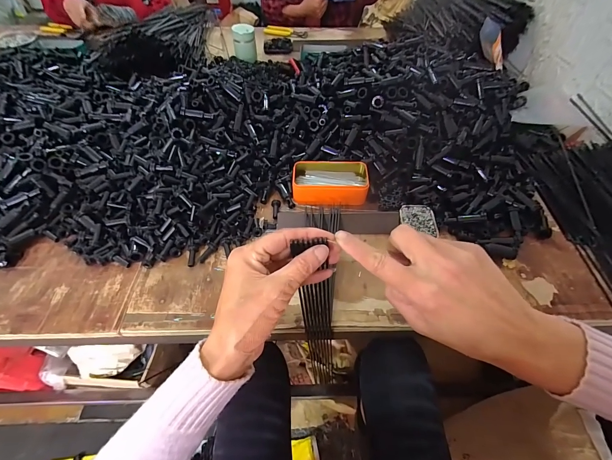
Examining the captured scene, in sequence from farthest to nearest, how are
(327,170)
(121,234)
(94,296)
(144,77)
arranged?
(144,77) > (327,170) > (121,234) > (94,296)

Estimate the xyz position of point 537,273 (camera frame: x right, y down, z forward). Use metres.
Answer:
(0.374, 0.070, 0.489)

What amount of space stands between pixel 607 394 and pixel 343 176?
48.7cm

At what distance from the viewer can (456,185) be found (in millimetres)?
582

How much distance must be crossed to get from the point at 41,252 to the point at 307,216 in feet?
1.51

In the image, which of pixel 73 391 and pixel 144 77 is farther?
pixel 73 391

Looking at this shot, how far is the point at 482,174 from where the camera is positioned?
1.936 feet

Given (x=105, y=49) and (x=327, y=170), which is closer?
(x=327, y=170)

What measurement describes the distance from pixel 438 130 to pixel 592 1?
1.345ft

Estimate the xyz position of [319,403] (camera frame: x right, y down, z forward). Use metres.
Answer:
(0.045, 0.572, 1.001)

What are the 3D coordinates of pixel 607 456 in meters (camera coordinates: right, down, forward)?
(0.448, 0.335, 0.449)

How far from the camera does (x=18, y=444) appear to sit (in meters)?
0.96

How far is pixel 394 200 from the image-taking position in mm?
582

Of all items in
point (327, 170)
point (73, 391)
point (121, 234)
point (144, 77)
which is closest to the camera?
point (121, 234)

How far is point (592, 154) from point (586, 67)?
0.22m

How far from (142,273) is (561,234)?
71.6 centimetres

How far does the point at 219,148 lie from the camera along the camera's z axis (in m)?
0.61

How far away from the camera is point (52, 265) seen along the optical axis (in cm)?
50.4

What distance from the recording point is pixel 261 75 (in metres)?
0.76

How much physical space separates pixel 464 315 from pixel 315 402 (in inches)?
36.75

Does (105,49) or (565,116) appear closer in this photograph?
(565,116)

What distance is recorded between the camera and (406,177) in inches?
23.42

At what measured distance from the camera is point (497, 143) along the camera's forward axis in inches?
25.99
